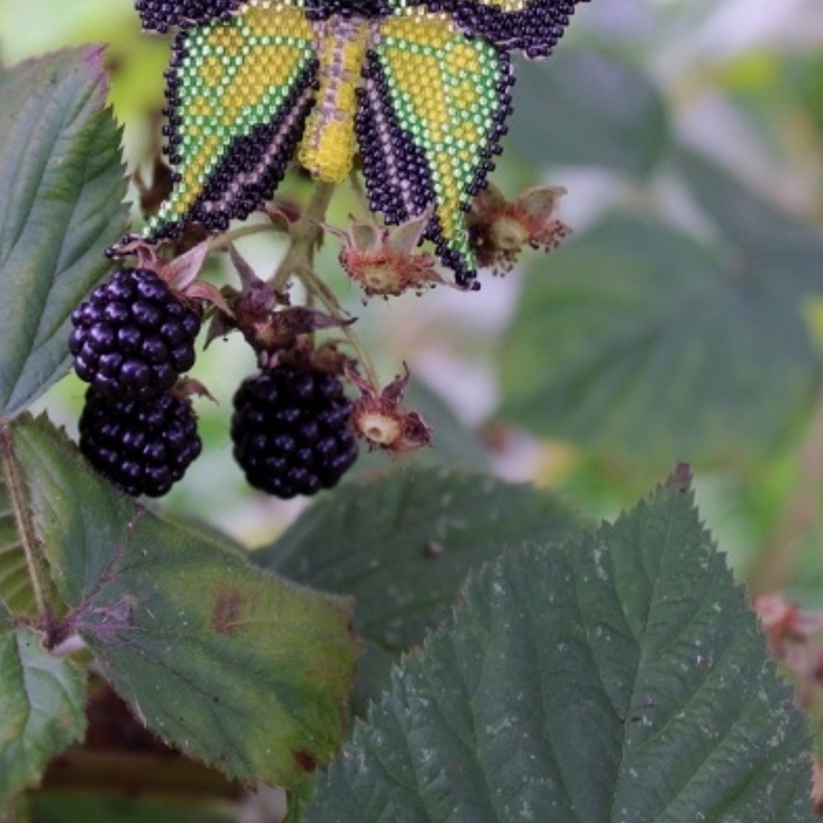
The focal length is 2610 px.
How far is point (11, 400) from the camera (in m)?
0.377
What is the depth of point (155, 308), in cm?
34.8
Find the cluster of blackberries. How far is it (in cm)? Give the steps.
Location: (136, 381)
Edge pixels: (126, 268), (145, 496)
Size in the image = √((145 − 126)² + (496 − 268)²) = 229 px
Actual size ≈ 3.1 cm
Distance = focal length × actual size ÷ size in the image = 2610 × 3.1 ÷ 229 = 35.3 cm
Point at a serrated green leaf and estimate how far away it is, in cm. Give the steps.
Location: (193, 625)
Edge pixels: (17, 450), (331, 750)
Size in the image = √((331 − 17)² + (750 − 450)²) = 434 px
Actual size ≈ 5.9 cm
Distance = focal length × actual size ÷ size in the image = 2610 × 5.9 ÷ 434 = 35.5 cm
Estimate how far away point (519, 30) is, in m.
0.365
